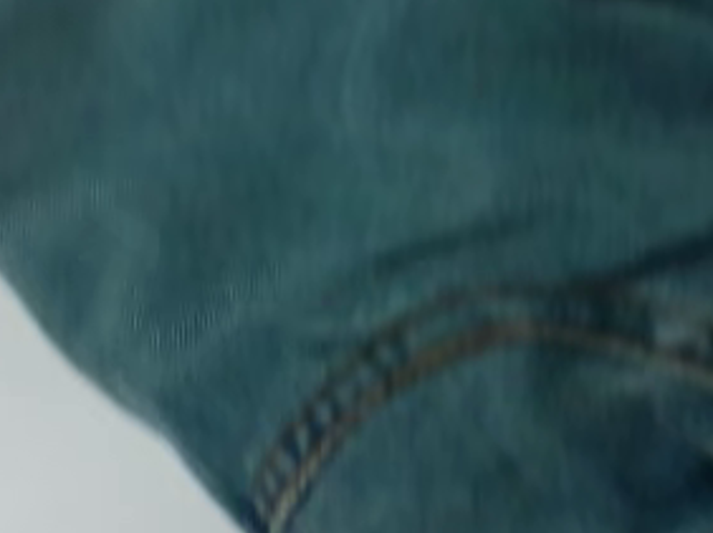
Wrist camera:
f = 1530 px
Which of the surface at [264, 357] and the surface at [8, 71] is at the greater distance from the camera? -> the surface at [8, 71]
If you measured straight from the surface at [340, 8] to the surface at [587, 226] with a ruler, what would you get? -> 3.1 inches
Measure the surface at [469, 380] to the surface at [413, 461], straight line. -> 0.6 inches
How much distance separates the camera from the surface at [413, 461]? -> 9.7 inches
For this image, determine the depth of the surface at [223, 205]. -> 11.1 inches
